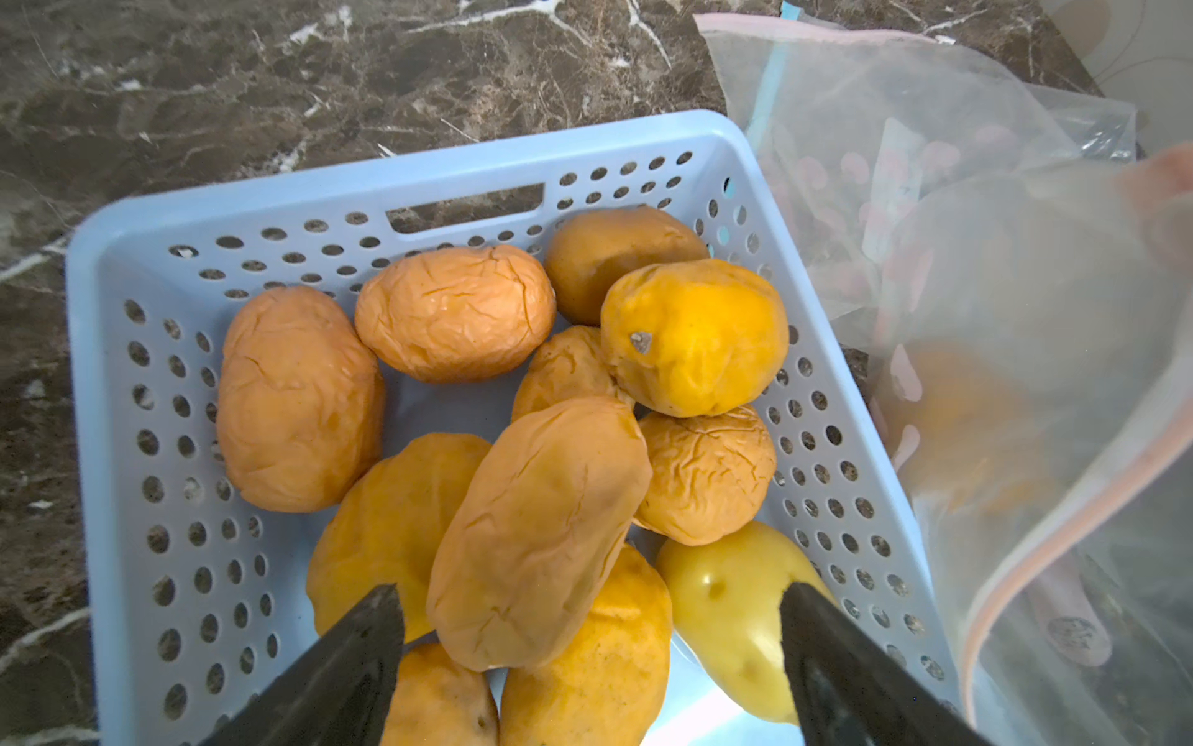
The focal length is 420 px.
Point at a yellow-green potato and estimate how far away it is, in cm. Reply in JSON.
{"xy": [727, 579], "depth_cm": 17.8}
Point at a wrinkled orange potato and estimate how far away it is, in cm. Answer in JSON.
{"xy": [300, 382], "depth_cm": 15.8}
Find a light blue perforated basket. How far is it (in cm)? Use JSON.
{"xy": [196, 563], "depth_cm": 13.7}
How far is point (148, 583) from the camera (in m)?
0.12
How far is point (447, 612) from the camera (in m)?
0.12
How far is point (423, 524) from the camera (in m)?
0.15
